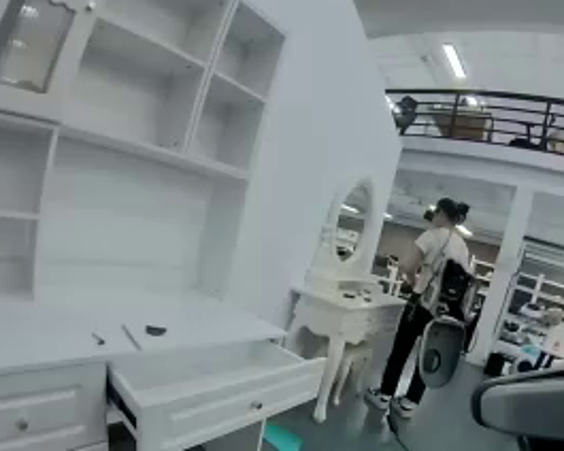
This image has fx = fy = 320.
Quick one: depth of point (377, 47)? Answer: 19.4 feet
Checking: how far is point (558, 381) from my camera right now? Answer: 0.4 feet
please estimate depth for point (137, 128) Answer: 4.1 feet
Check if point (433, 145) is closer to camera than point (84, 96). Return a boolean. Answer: false
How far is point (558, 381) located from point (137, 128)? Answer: 4.6 feet
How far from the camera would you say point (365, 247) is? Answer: 8.5 feet
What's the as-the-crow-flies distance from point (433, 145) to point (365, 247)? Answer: 8.8 feet
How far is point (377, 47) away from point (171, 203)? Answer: 19.8 feet
